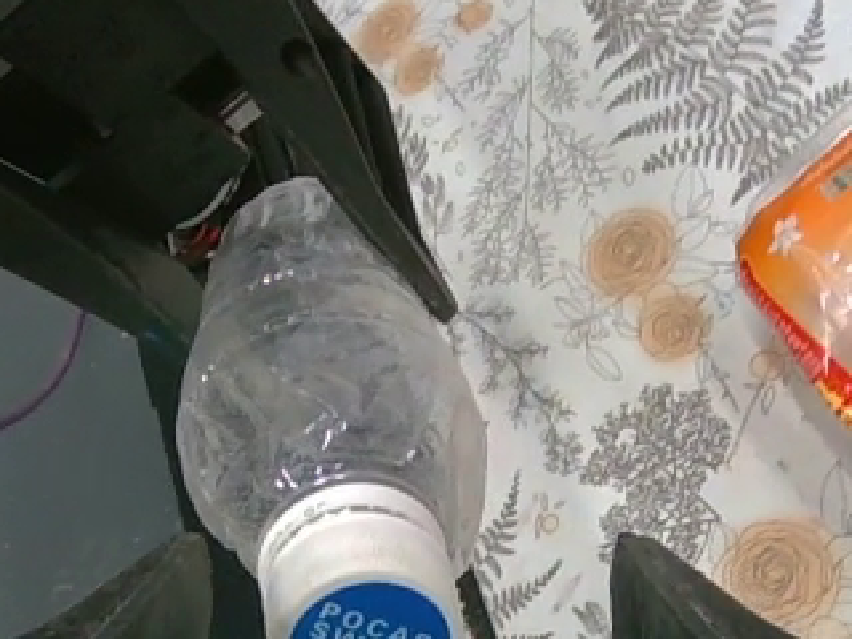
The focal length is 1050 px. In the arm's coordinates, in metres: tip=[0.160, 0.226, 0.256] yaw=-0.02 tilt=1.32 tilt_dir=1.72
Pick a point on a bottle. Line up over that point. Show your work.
Bottle: at (328, 422)
Where the gripper would land: (429, 563)
Gap right in the image: about -0.029 m
Gap up in the image: about 0.033 m
Image right, in the arm's axes = (cos(yaw), sin(yaw)) = (cos(-0.02), sin(-0.02)) = (1.000, -0.020)
Image up, in the arm's axes = (-sin(yaw), cos(yaw)) = (0.020, 1.000)
Move = gap right * image right + gap up * image up = -0.029 * (1.000, -0.020) + 0.033 * (0.020, 1.000) = (-0.028, 0.034) m
Goal = tip + move = (0.160, 0.226) + (-0.028, 0.034) = (0.132, 0.260) m
Distance to move = sqrt((-0.028)^2 + 0.034^2) = 0.044 m
Lined up to begin with (within 0.02 m)? 0.044 >= 0.02, so no
